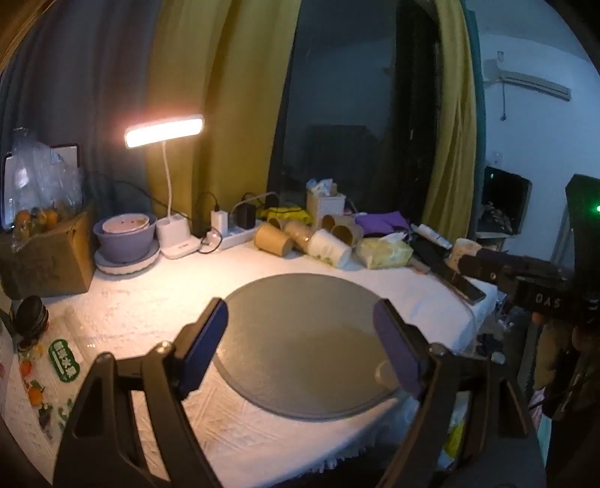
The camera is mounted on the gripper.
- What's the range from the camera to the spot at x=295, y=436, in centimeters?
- Roughly 16.5 cm.
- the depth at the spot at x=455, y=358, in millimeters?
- About 63 mm.
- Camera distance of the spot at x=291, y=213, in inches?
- 24.2 in from the camera.
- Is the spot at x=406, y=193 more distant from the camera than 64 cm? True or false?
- True
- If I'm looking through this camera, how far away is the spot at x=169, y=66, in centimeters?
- Maybe 28.7 cm.
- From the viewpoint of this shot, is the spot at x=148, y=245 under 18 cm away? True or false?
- False
